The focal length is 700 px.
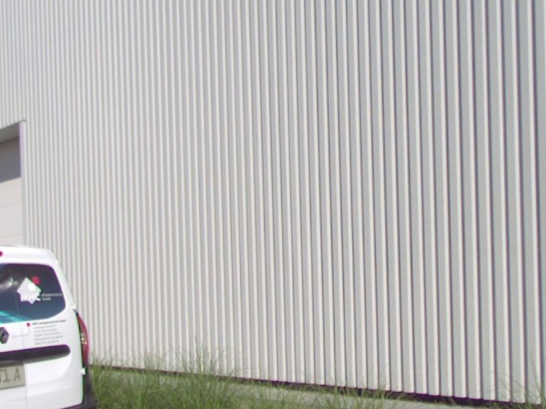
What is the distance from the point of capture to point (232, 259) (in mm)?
9112

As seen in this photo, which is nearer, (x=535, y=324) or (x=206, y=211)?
(x=535, y=324)

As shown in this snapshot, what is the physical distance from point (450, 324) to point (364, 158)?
1980 mm

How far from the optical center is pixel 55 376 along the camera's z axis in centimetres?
535

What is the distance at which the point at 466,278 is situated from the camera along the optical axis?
22.6 ft

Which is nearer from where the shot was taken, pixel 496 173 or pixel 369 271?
pixel 496 173

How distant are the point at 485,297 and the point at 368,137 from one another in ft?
6.98

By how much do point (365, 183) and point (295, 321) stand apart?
182 centimetres

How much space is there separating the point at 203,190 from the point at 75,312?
158 inches

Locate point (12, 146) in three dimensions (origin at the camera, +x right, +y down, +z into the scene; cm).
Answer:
(-532, -114, 1452)

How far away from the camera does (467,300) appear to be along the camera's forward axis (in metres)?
6.87

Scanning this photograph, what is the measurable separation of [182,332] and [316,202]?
2.85 m

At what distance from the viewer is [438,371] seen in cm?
698

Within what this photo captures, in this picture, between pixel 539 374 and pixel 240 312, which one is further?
pixel 240 312

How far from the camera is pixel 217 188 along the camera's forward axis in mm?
9345

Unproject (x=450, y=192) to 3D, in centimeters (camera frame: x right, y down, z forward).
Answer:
(177, -10, 711)

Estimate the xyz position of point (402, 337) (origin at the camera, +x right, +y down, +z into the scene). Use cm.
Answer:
(137, 136, 733)

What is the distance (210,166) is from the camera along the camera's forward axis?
9.46 metres

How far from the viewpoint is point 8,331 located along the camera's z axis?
512cm

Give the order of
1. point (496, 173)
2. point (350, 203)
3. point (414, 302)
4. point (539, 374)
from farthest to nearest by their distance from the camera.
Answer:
point (350, 203)
point (414, 302)
point (496, 173)
point (539, 374)

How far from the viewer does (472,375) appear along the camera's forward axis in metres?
6.78

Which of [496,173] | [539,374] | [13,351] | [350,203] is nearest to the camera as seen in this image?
[13,351]

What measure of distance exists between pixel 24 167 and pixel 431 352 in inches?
336
